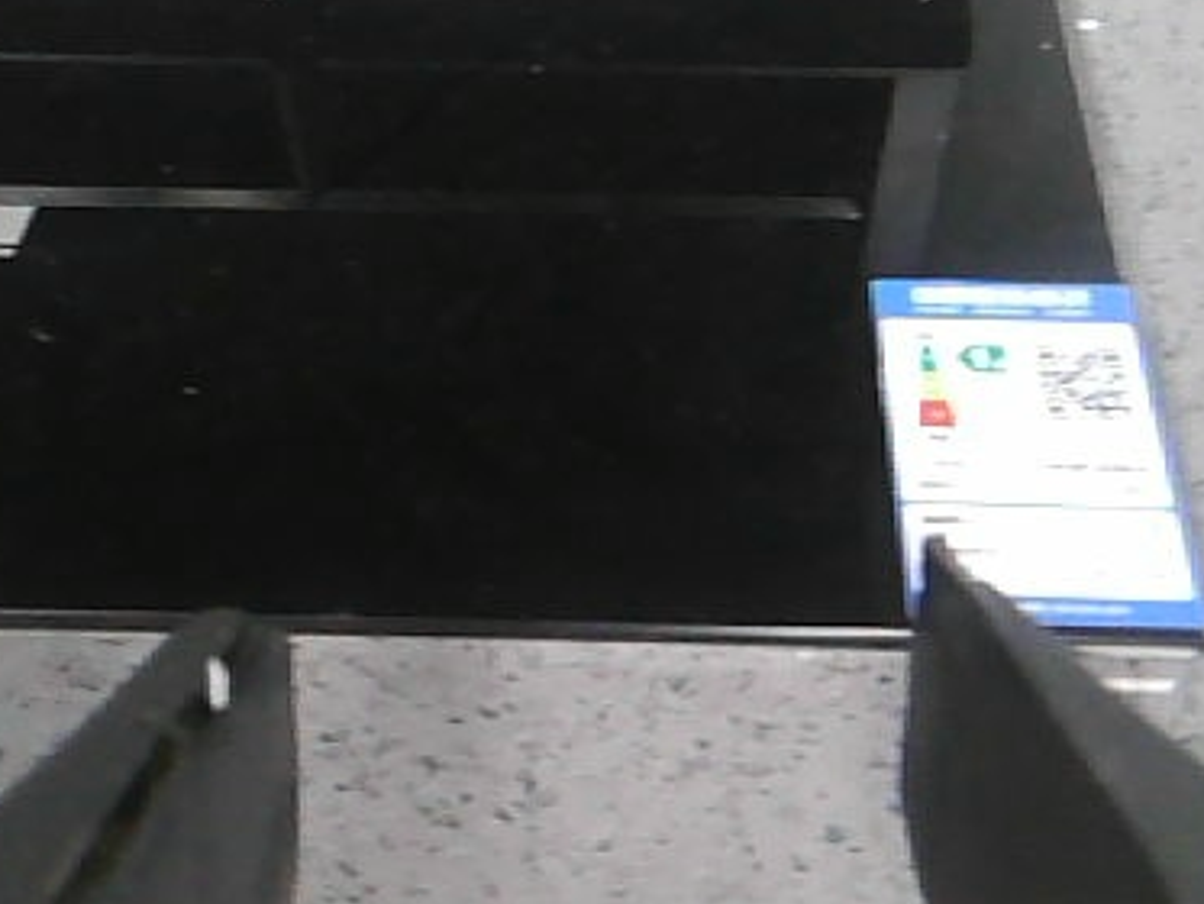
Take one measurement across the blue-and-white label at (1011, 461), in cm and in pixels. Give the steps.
Physical size: about 4.5 cm
Endpoints: (896, 476), (1162, 442)
Size in pixels = sqrt((1162 - 896)^2 + (476 - 442)^2) = 268 px
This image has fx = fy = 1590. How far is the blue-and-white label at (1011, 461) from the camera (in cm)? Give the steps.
Depth = focal length * physical size / size in pixels = 1590 * 4.5 / 268 = 26.7 cm
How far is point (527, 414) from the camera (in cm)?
27.3
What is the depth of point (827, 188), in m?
0.300
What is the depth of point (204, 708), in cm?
9.5
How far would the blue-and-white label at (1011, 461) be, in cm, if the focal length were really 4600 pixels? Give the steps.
Depth = focal length * physical size / size in pixels = 4600 * 4.5 / 268 = 77.2 cm
